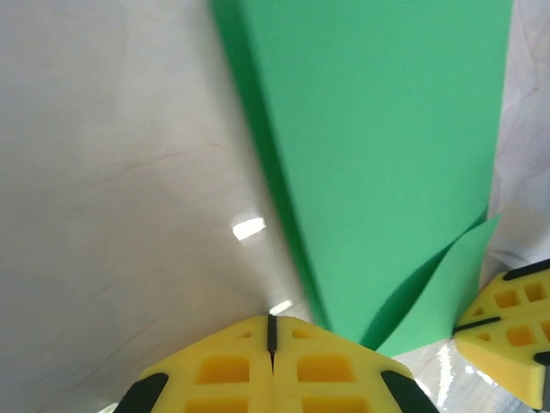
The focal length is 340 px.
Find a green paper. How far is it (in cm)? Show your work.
Position in the image: (451, 288)
Endpoints: (408, 350), (494, 231)
Size in the image = √((494 - 408)² + (350 - 231)²) = 147 px
Actual size ≈ 6.8 cm
Depth = focal length · actual size / size in the image = 340 · 6.8 / 147 = 15.7 cm
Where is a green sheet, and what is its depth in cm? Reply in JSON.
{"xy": [371, 98], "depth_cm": 8.7}
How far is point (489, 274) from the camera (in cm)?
17.3
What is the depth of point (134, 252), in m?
0.067
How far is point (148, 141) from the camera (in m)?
0.061
